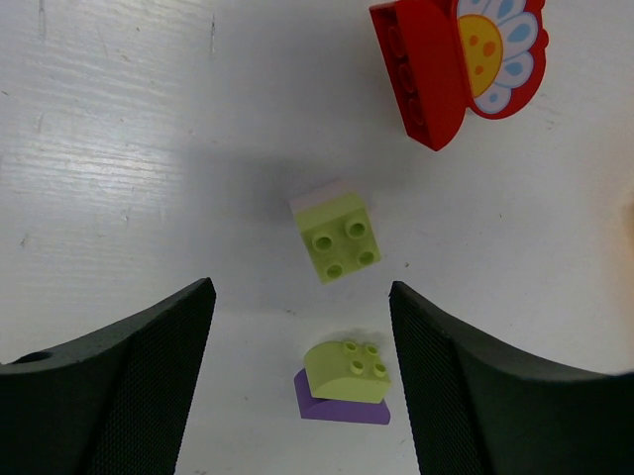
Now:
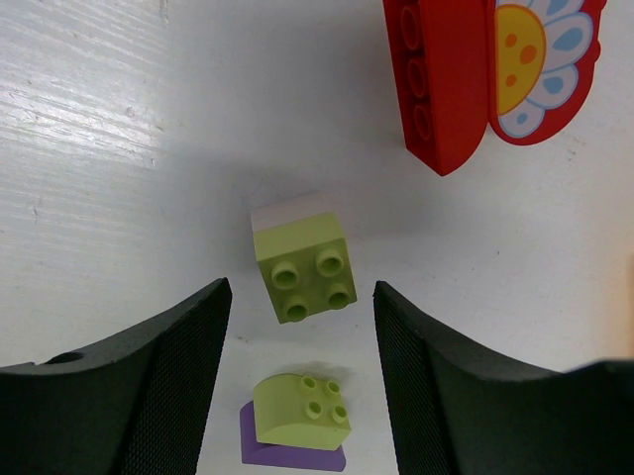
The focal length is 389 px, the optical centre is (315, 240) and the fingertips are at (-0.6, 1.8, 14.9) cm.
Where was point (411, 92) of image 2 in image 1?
[404, 89]
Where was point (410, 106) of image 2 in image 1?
[405, 100]
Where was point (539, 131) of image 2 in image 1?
[509, 105]
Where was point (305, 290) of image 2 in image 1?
[339, 252]
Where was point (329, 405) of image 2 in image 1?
[370, 363]
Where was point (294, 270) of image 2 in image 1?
[329, 236]
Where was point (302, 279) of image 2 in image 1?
[336, 243]
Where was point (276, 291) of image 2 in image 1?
[317, 254]
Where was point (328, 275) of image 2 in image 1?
[356, 238]
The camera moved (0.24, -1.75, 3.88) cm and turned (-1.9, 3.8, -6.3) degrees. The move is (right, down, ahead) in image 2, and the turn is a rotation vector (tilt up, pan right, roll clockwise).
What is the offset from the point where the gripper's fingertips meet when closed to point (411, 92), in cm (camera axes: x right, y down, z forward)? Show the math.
Same point in image 1: (404, 89)
Lens distortion: small
With the camera's turn undone = (404, 89) rotated by (1.9, -3.8, 6.3) degrees = (395, 86)
Parallax in x = 395 - 411 = -16 px
Pixels from centre = 395 - 315 = 80 px
Depth = (focal length × move right - pixels from centre × move ahead) / parallax = (389 × 0.24 - 80 × 3.88) / (-16) = (93.36 - 310.4) / (-16) = -217.04 / (-16) = 13.6 cm
Right of the camera = (x - centre x) × depth / focal length = (411 - 315) × 13.6 / 389 = 3.4 cm
Down from the camera = (y - centre y) × depth / focal length = (92 - 240) × 13.6 / 389 = -5.2 cm
Offset = (right, down, depth) - fingertips = (3.4, -5.2, 13.6) - (-0.6, 1.8, 14.9) = (4.0, -7.0, -1.3) cm
Would the fingertips close on that exact spot? no
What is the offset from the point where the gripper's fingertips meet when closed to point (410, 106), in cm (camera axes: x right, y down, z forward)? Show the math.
Same point in image 1: (405, 100)
Lens distortion: small
With the camera's turn undone = (405, 100) rotated by (1.9, -3.8, 6.3) degrees = (395, 97)
Parallax in x = 395 - 410 = -15 px
Pixels from centre = 395 - 315 = 80 px
Depth = (focal length × move right - pixels from centre × move ahead) / parallax = (389 × 0.24 - 80 × 3.88) / (-15) = (93.36 - 310.4) / (-15) = -217.04 / (-15) = 14.5 cm
Right of the camera = (x - centre x) × depth / focal length = (410 - 315) × 14.5 / 389 = 3.5 cm
Down from the camera = (y - centre y) × depth / focal length = (106 - 240) × 14.5 / 389 = -5.0 cm
Offset = (right, down, depth) - fingertips = (3.5, -5.0, 14.5) - (-0.6, 1.8, 14.9) = (4.1, -6.8, -0.4) cm
Would the fingertips close on that exact spot? no
